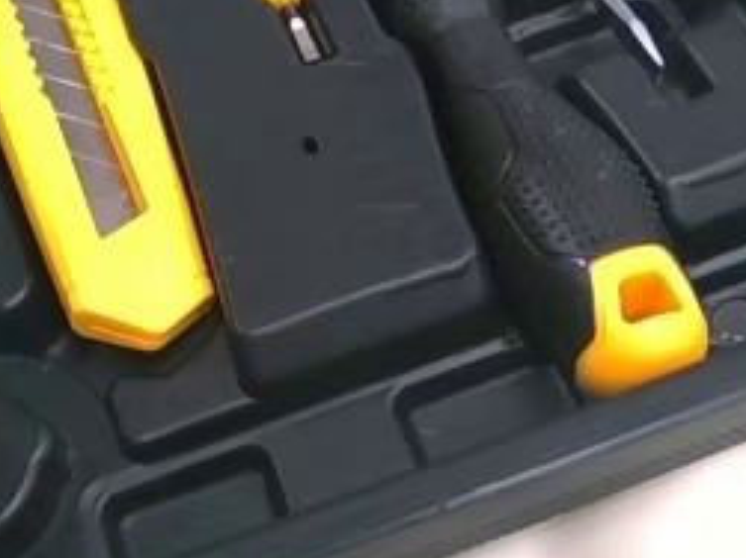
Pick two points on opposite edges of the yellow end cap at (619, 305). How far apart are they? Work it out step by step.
Physical size ≈ 1.8 cm
Edges: (597, 261), (657, 381)
Size in the image = √((657 − 597)² + (381 − 261)²) = 134 px
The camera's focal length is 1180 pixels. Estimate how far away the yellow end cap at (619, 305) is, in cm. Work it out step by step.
Depth = focal length × physical size ÷ size in the image = 1180 × 1.8 ÷ 134 = 15.9 cm
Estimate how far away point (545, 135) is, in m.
0.175
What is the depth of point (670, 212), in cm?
17.0
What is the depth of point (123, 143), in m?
0.186
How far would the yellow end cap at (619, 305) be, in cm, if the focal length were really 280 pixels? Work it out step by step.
Depth = focal length × physical size ÷ size in the image = 280 × 1.8 ÷ 134 = 3.8 cm
